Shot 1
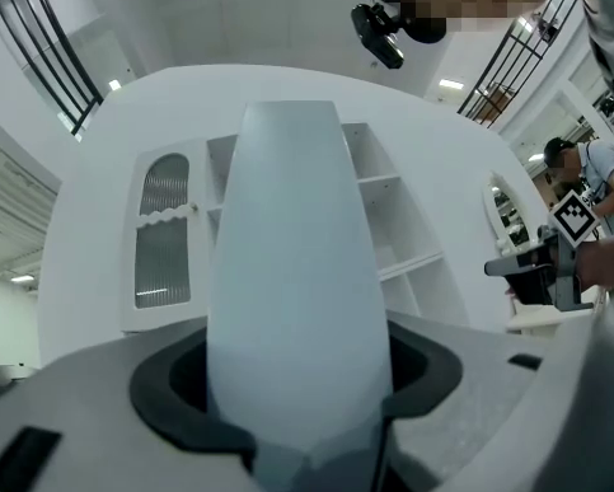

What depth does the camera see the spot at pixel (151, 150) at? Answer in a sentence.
The spot at pixel (151, 150) lies at roughly 21.9 in from the camera.
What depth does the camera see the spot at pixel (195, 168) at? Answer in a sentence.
The z-distance from the camera to the spot at pixel (195, 168) is 21.7 in.
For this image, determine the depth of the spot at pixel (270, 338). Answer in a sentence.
From where the picture was taken, the spot at pixel (270, 338) is about 2.9 in away.
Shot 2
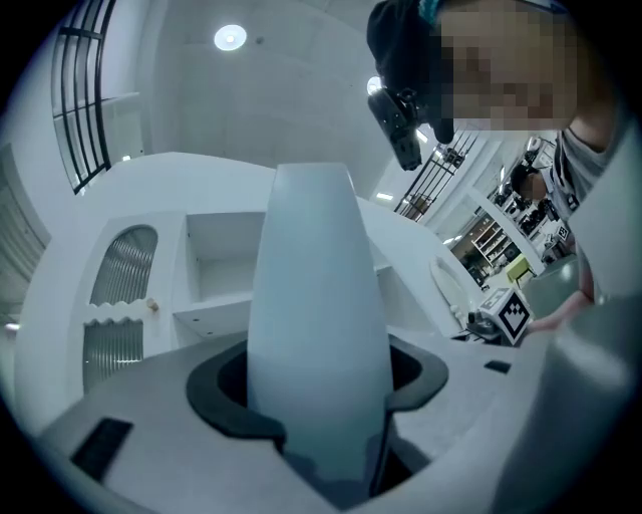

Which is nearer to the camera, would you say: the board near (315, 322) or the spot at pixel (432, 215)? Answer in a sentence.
In the depth comparison of the board near (315, 322) and the spot at pixel (432, 215), the closer one is the board near (315, 322).
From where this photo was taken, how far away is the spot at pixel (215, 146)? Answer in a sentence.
The distance between the camera and the spot at pixel (215, 146) comes out to 115.7 in.
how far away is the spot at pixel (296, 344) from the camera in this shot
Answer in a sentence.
In camera coordinates, the spot at pixel (296, 344) has a depth of 2.5 in.
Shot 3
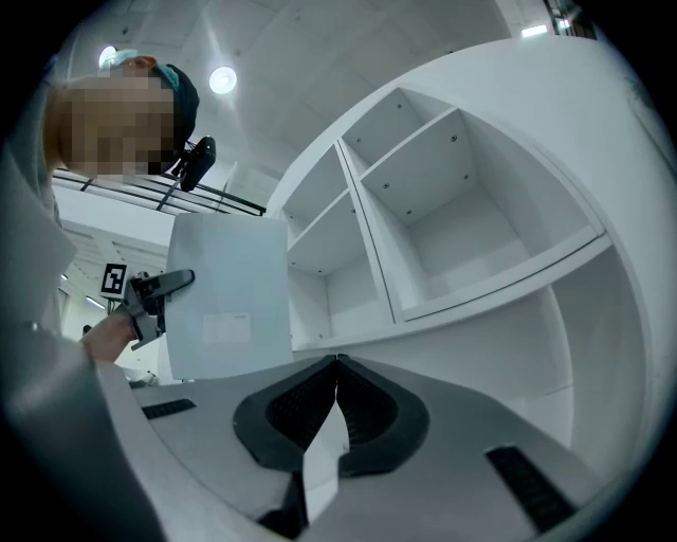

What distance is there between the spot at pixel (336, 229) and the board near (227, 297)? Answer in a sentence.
The distance separating the spot at pixel (336, 229) and the board near (227, 297) is roughly 13.3 in.
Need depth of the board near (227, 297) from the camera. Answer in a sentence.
By my estimate, the board near (227, 297) is 10.2 in from the camera.
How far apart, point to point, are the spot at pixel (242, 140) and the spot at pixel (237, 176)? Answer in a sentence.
In the real scene, the spot at pixel (242, 140) and the spot at pixel (237, 176) are separated by 33.8 in, point to point.
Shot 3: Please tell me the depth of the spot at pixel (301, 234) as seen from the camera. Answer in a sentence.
Seen from the camera, the spot at pixel (301, 234) lies at a depth of 18.9 in.
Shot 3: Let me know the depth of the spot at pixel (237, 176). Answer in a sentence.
In camera coordinates, the spot at pixel (237, 176) has a depth of 121.0 in.
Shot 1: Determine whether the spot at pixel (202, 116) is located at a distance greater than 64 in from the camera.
No
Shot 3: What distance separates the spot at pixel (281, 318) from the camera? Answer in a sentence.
The camera depth at the spot at pixel (281, 318) is 12.1 in.
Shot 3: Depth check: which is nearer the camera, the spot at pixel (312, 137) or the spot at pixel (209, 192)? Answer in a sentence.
For the spot at pixel (312, 137) versus the spot at pixel (209, 192), closer to the camera is the spot at pixel (209, 192).
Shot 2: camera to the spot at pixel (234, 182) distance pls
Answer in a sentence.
The distance between the lens and the spot at pixel (234, 182) is 41.1 in.
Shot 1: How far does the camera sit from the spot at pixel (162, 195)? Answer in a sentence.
Looking through the camera, the spot at pixel (162, 195) is about 20.3 in away.
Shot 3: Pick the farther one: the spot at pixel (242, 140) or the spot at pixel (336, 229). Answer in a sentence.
Of the spot at pixel (242, 140) and the spot at pixel (336, 229), the camera is farther from the spot at pixel (242, 140).
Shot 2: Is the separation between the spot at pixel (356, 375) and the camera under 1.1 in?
No
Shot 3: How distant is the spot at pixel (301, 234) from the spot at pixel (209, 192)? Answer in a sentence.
The spot at pixel (209, 192) and the spot at pixel (301, 234) sit about 111.1 in from each other.
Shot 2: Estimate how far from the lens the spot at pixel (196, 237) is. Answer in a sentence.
The spot at pixel (196, 237) is at a depth of 17.3 in.
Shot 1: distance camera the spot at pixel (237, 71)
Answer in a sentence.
The z-distance from the camera to the spot at pixel (237, 71) is 47.3 in.
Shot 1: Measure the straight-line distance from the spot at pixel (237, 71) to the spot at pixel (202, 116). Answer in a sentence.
The straight-line distance between the spot at pixel (237, 71) and the spot at pixel (202, 116) is 28.4 in.
